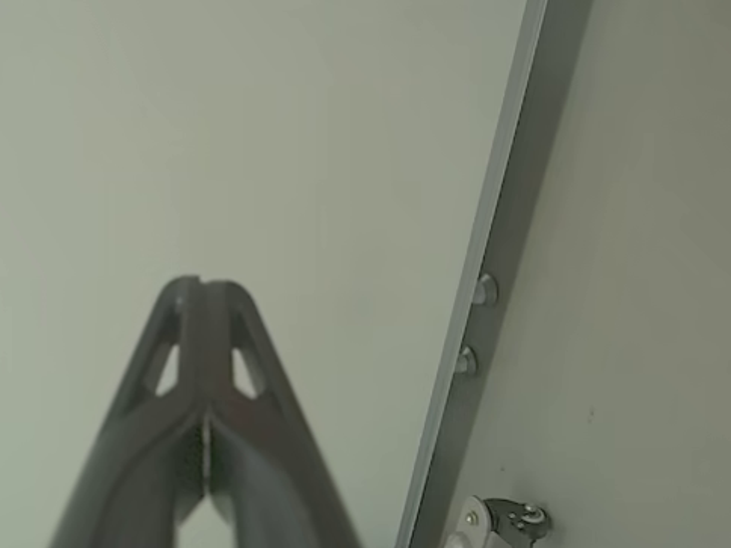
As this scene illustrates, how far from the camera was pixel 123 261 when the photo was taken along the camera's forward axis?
0.686 metres

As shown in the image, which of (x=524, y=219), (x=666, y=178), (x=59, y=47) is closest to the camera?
(x=59, y=47)

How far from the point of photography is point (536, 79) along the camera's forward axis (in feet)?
2.293

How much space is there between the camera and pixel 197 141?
2.113ft

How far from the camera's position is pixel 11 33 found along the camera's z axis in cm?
54.9

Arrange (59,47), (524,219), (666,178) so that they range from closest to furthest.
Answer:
(59,47)
(666,178)
(524,219)

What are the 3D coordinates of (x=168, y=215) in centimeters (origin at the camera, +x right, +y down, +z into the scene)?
(-18.1, -5.4, 67.5)

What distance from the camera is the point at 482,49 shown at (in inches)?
26.43

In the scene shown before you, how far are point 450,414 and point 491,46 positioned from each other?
454 millimetres

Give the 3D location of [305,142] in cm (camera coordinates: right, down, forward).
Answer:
(-5.2, -11.9, 67.5)

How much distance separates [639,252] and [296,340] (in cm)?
32.3

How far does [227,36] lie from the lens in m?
0.603

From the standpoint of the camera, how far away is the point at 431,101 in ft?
2.251

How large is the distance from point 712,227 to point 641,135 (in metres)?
0.106

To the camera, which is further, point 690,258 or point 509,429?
point 509,429

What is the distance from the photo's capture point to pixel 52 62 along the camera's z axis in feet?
1.873

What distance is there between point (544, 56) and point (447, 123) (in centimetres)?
9.6

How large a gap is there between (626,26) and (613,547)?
458 millimetres

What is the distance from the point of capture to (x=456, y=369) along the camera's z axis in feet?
2.916

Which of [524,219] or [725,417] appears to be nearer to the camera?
[725,417]

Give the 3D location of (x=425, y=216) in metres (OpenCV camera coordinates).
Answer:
(0.056, -0.056, 0.750)

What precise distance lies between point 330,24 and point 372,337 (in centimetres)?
33.8

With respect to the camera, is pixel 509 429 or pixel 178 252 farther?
pixel 509 429
